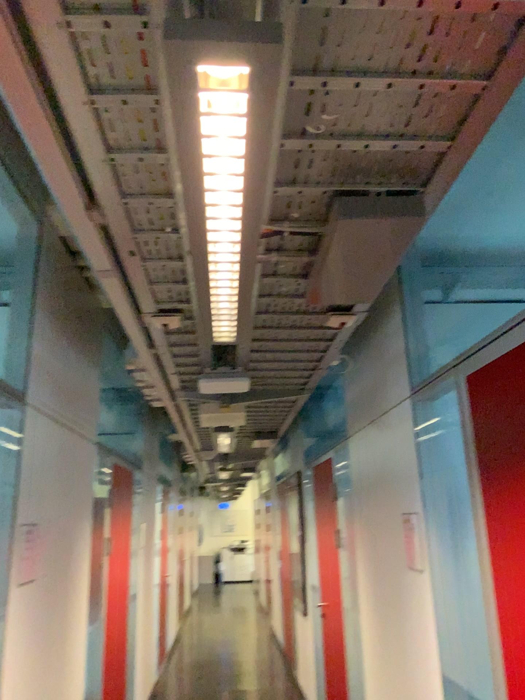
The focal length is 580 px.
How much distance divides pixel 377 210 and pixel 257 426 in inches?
116

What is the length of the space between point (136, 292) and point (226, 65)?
1.03 m

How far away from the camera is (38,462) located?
2.29 metres

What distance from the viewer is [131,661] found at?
165 inches

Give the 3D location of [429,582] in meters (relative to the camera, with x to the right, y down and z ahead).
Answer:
(0.62, 0.88, 2.15)

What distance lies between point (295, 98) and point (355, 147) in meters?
0.18

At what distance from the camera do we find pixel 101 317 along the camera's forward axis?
337 cm

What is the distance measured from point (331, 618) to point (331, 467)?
1102mm

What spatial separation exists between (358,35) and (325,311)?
115 centimetres

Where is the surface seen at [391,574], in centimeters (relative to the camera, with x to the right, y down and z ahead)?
(60, 107, 269)

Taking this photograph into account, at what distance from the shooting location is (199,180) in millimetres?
1027

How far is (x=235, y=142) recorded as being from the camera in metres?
0.91

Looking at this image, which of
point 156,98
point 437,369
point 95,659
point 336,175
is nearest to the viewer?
point 156,98

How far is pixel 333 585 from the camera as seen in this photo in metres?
4.23

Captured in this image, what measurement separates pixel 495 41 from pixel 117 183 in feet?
2.28

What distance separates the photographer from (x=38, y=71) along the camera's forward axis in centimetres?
87

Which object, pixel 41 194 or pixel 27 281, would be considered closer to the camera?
pixel 41 194

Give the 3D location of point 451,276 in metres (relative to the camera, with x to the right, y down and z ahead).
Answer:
(0.81, -0.28, 2.51)

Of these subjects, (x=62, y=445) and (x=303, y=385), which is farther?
(x=303, y=385)

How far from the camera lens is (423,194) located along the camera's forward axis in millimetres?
1175

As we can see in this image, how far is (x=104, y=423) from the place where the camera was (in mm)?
3410

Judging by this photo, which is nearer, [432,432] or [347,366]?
[432,432]

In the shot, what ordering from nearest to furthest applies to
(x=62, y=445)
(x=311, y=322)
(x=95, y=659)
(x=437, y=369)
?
(x=311, y=322)
(x=437, y=369)
(x=62, y=445)
(x=95, y=659)
